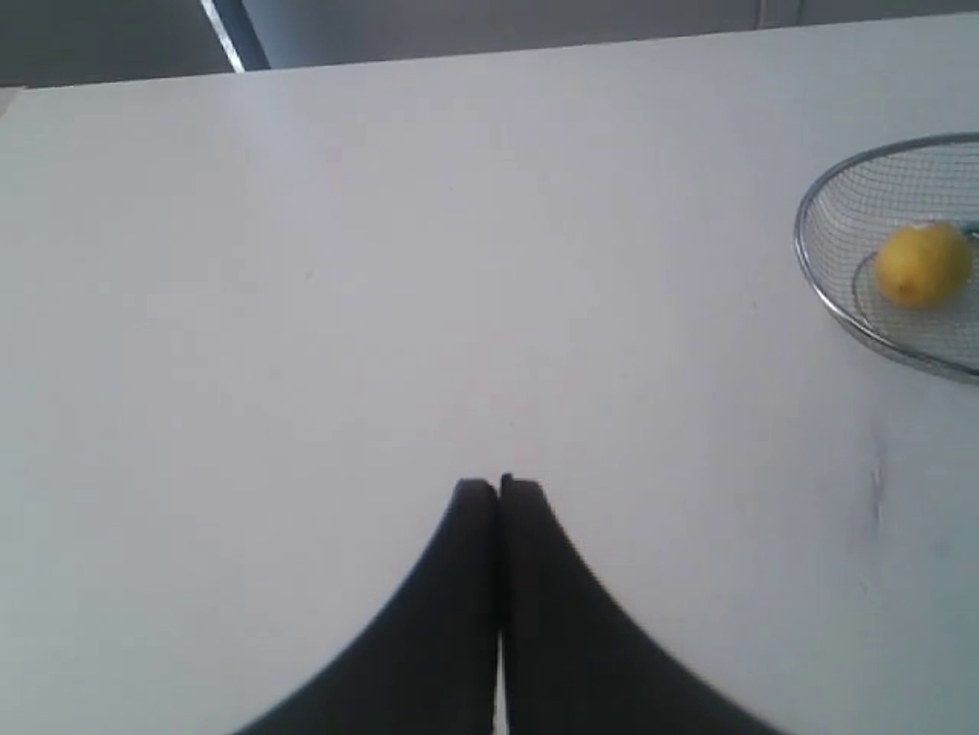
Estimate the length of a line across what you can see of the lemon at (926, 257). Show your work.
True size ≈ 5.6 cm
Edges: (926, 224), (926, 308)
Apparent size = 308 - 224 = 84 px
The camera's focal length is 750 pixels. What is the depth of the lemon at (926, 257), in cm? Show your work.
Distance from the camera = focal length · true size / apparent size = 750 · 5.6 / 84 = 50.0 cm
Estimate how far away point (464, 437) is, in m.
0.538
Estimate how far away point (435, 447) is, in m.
0.537
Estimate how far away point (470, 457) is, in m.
0.528
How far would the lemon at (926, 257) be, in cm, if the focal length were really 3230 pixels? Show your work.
Distance from the camera = focal length · true size / apparent size = 3230 · 5.6 / 84 = 215.3 cm
